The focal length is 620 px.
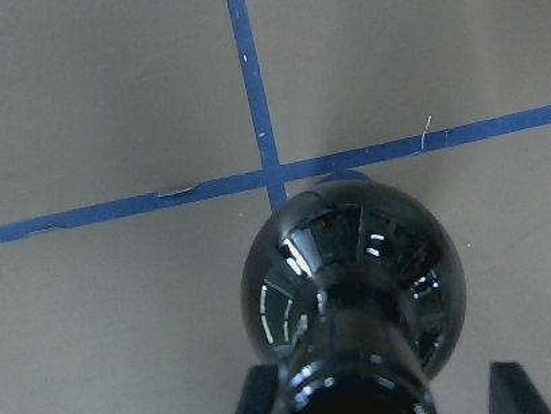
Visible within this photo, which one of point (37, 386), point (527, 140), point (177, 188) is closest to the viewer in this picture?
point (527, 140)

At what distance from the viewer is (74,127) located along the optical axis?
0.363m

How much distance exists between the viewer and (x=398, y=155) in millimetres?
341

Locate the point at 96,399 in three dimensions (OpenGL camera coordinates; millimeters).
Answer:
(-102, -110, -379)

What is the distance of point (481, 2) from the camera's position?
0.326m

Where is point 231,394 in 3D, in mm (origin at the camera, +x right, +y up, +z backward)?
(-25, -107, -369)

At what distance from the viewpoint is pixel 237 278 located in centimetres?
36.1

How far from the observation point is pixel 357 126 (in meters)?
0.342

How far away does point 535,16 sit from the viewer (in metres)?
0.323

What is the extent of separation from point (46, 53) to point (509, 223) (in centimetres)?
27.7

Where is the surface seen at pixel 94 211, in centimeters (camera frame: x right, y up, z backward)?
(-10.2, -0.2, -36.7)

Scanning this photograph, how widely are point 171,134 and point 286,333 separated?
0.668 feet

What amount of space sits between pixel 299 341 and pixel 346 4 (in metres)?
0.238

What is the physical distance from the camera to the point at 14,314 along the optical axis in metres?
0.380

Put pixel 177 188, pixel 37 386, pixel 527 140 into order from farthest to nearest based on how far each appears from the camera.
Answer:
1. pixel 37 386
2. pixel 177 188
3. pixel 527 140

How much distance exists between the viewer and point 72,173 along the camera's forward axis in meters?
0.366

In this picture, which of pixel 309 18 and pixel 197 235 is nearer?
pixel 309 18

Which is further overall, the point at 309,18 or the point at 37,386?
the point at 37,386

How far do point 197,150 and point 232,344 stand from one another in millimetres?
112

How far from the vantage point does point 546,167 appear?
33.1 cm

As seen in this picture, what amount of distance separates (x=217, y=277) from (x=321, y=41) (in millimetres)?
145

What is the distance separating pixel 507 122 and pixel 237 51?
155 millimetres

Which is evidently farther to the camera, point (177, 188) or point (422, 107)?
point (177, 188)
